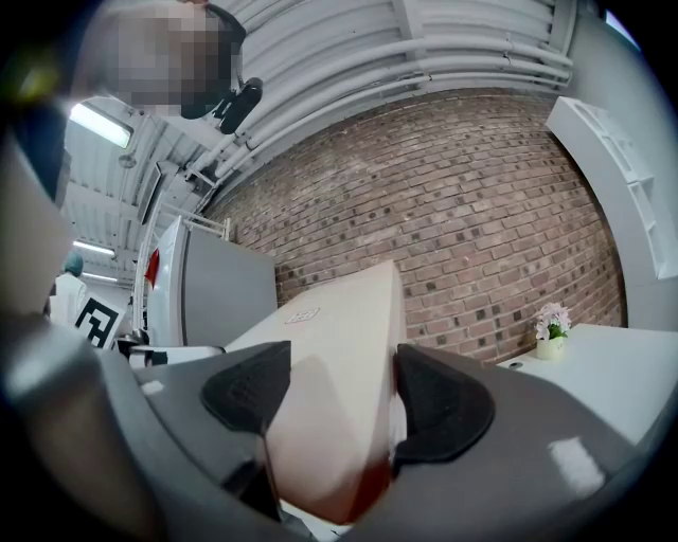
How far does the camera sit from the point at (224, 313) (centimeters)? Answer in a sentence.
In this image, the depth of the point at (224, 313) is roughly 53.2 centimeters.

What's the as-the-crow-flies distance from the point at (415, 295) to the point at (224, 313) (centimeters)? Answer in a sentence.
A straight line from the point at (415, 295) to the point at (224, 313) would be 79.7 centimeters long.

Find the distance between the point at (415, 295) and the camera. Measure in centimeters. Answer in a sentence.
The estimated depth of the point at (415, 295) from the camera is 65.1 centimeters.

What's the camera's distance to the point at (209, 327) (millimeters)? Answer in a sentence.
The camera is separated from the point at (209, 327) by 455 millimeters.

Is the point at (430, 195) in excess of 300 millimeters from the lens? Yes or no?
yes

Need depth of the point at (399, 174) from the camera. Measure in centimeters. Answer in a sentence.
Relative to the camera, the point at (399, 174) sits at a depth of 77.8 centimeters.

